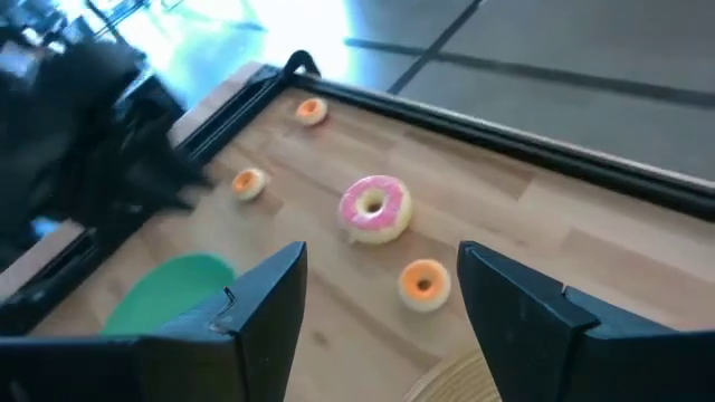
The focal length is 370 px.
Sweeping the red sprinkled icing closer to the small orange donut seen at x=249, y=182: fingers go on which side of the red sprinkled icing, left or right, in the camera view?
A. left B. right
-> B.
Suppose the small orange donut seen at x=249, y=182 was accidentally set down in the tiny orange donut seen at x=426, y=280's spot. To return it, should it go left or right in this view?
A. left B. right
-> A.
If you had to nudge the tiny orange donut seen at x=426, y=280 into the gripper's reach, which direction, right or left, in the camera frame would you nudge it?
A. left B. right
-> A.
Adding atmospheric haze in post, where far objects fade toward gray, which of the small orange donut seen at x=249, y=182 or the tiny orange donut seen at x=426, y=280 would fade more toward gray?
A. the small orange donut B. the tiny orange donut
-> A.
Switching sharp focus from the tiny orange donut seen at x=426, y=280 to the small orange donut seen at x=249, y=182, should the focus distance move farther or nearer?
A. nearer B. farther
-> B.
